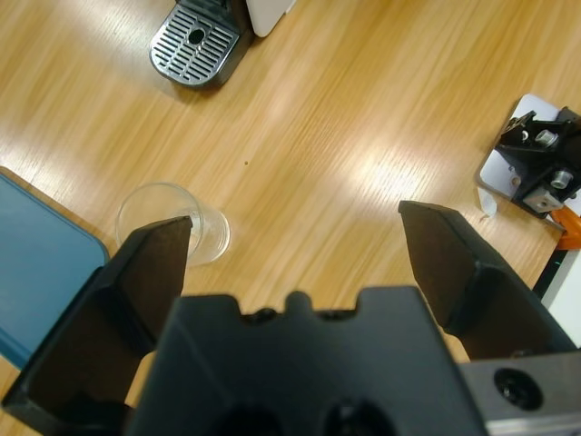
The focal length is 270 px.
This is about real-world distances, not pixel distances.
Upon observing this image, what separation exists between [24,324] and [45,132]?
0.741 ft

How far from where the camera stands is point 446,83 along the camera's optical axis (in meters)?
0.292

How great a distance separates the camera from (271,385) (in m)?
0.042

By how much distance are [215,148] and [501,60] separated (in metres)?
0.331

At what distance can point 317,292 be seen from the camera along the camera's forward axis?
0.288 meters

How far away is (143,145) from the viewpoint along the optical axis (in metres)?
0.305

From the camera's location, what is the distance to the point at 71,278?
0.983ft

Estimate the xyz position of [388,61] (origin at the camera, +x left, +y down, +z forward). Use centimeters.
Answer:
(-10.1, -19.2, 29.7)

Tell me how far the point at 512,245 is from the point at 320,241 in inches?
7.87

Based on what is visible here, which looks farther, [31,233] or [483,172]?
[31,233]

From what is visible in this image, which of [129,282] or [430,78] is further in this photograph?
[430,78]

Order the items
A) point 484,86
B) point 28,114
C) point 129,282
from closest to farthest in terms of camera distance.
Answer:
1. point 129,282
2. point 484,86
3. point 28,114

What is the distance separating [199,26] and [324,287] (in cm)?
30.8

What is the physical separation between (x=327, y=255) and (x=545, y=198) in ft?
0.684

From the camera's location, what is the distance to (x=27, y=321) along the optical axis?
0.301 metres

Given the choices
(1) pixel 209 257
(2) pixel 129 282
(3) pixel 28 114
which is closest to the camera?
(2) pixel 129 282

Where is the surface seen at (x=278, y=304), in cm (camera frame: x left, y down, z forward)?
(2.0, 7.4, 28.8)

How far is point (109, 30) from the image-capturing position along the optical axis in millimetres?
314

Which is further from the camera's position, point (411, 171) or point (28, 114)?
point (28, 114)

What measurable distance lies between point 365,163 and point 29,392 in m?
0.294

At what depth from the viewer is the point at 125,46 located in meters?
0.312

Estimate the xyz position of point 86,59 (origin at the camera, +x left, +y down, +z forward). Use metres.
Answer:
(0.251, -0.210, 0.314)

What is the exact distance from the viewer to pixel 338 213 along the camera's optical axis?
0.954ft
